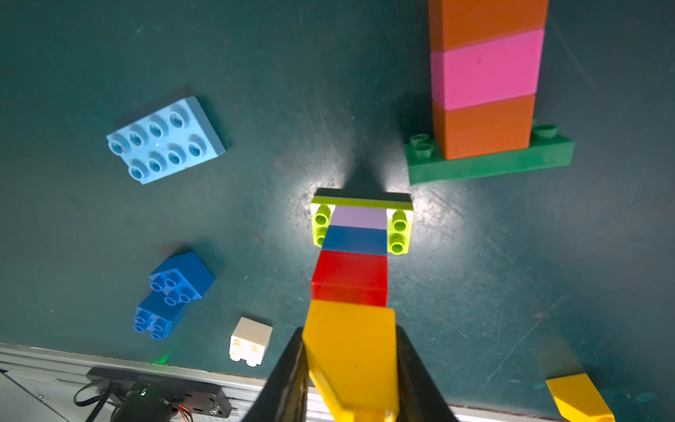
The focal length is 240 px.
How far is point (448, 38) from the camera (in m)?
0.082
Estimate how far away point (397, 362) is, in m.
0.079
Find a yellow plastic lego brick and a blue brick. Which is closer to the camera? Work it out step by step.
Yellow plastic lego brick: at (350, 333), depth: about 8.1 cm
Blue brick: at (169, 141), depth: about 14.0 cm
Comparison: 8.1 < 14.0
Answer: yellow plastic lego brick
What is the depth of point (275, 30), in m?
0.115
